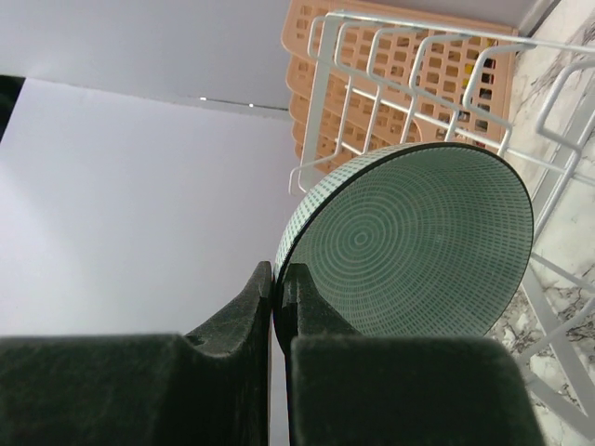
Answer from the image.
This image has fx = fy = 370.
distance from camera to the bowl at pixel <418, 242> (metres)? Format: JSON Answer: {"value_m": 0.181}
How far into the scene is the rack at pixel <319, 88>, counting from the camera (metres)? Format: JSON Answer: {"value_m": 0.334}
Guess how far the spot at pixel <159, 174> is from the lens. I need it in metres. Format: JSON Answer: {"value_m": 0.766}
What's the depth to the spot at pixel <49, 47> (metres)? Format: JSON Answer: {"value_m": 0.701}
